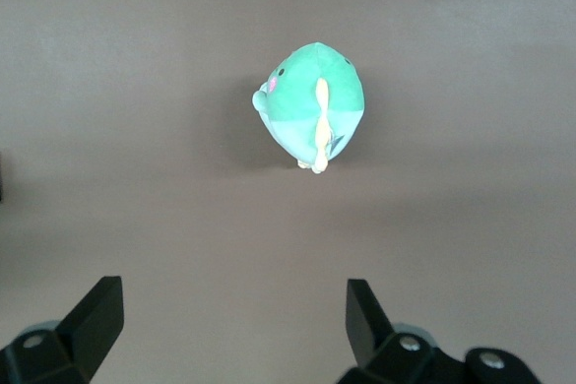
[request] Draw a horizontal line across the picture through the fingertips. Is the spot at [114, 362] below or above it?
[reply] below
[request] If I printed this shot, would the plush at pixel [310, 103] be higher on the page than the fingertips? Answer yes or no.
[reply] yes
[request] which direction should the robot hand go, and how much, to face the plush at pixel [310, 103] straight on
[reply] 58 millimetres right / 79 millimetres up
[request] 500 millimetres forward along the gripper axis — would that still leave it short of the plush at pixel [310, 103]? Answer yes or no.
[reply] no
